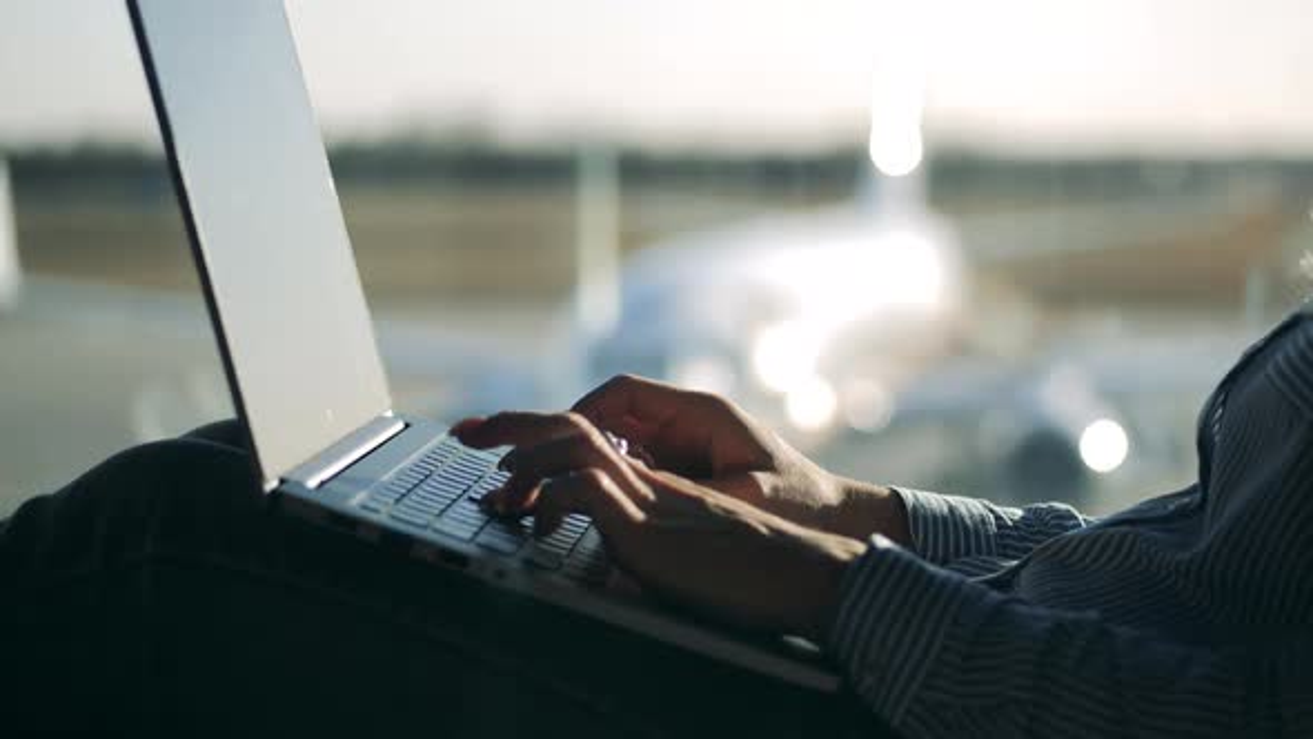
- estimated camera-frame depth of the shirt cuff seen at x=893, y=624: 94 centimeters.
